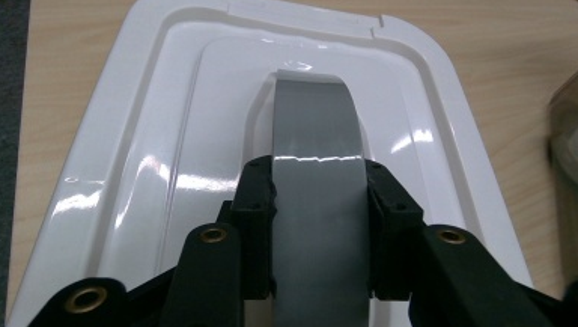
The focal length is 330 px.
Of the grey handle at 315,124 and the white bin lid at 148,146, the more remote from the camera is the white bin lid.
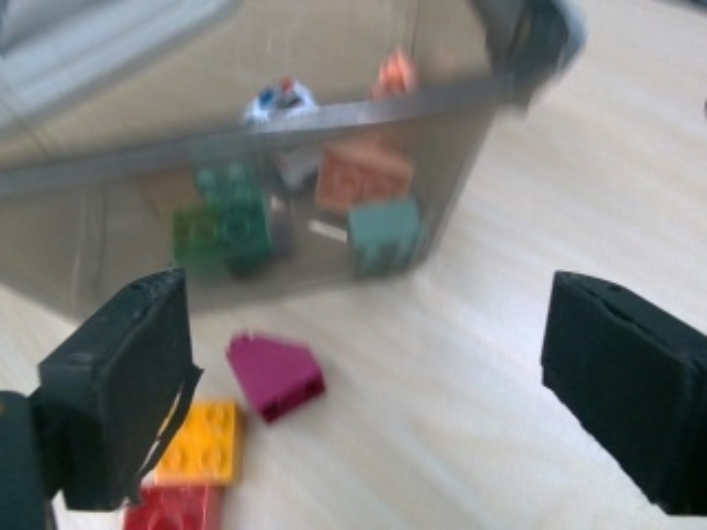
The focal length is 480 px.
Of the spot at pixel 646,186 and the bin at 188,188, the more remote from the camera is the spot at pixel 646,186.
